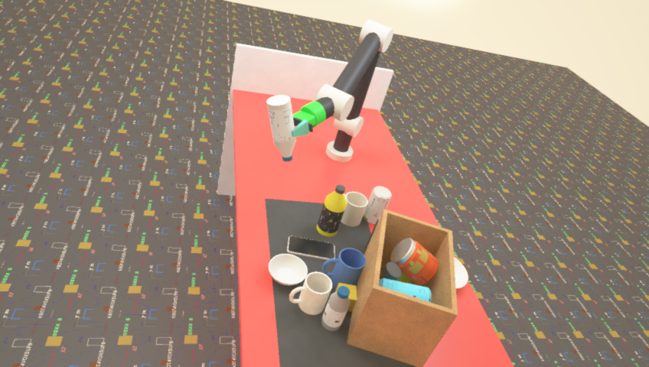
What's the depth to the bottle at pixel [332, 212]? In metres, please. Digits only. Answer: 1.38
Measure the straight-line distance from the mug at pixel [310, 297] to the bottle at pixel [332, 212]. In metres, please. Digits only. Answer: 0.31
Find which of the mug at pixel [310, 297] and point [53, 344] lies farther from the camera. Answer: point [53, 344]
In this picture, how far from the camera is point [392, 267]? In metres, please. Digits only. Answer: 1.17
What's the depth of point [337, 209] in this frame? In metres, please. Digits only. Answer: 1.38
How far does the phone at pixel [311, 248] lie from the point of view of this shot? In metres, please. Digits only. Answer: 1.37
